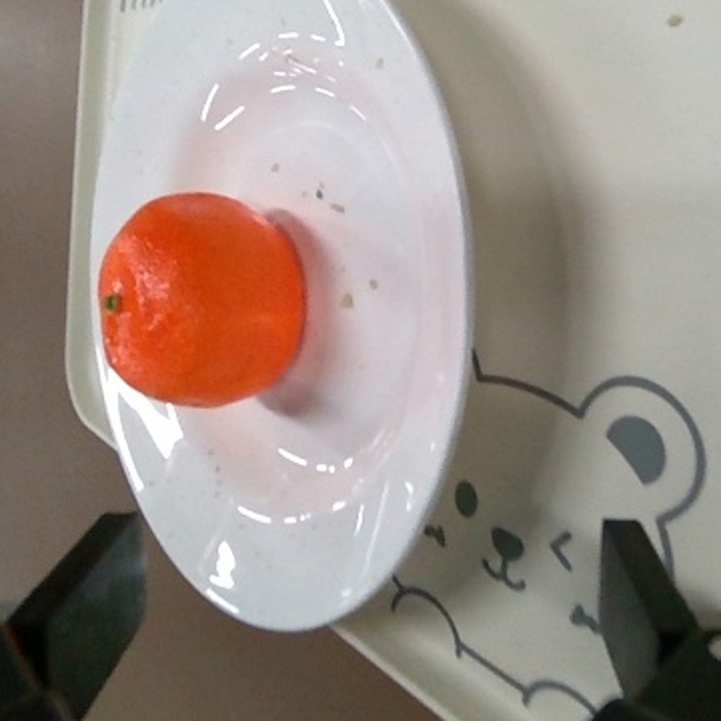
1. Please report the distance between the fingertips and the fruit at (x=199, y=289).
About 10.0 cm
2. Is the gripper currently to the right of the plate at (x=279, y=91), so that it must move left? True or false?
True
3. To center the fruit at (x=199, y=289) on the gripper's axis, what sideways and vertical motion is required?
Left 5.7 cm, then up 4.1 cm
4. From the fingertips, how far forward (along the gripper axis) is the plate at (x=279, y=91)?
About 10.9 cm
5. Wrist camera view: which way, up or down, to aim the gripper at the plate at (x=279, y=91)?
Up
